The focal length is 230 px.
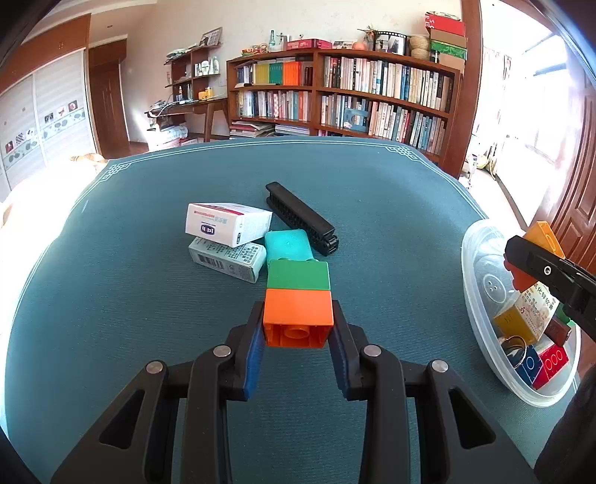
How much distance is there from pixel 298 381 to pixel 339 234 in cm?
14.9

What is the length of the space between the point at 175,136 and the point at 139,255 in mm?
2617

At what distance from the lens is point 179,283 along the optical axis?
0.594ft

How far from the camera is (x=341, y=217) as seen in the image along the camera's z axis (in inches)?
9.89

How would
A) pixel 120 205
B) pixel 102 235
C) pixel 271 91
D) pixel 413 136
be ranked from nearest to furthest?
pixel 102 235
pixel 120 205
pixel 413 136
pixel 271 91

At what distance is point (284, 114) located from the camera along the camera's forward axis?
1.42 metres

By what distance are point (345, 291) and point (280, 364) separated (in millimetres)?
79

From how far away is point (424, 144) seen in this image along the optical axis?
3.317 ft

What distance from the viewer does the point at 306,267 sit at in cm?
11.8

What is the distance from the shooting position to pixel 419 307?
0.17 metres

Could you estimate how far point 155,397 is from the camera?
0.163ft

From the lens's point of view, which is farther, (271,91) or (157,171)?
(271,91)

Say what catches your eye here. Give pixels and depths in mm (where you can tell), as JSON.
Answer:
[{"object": "barcode", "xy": [227, 259], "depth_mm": 174}, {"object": "flat teal plastic case", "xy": [288, 244], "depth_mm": 198}, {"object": "red brick", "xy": [555, 359]}, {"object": "printed paper packet", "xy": [536, 307]}, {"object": "teal cloth-covered counter", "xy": [373, 231], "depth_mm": 236}, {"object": "long black plastic bar", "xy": [302, 218], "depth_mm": 209}]

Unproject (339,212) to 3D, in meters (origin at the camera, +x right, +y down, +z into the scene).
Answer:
(0.052, -0.042, 0.259)

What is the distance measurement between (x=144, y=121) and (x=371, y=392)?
4.31 m

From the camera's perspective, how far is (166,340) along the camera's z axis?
0.469ft

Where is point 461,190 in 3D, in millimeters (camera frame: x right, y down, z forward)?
(311, -109, 332)

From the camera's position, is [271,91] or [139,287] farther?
[271,91]
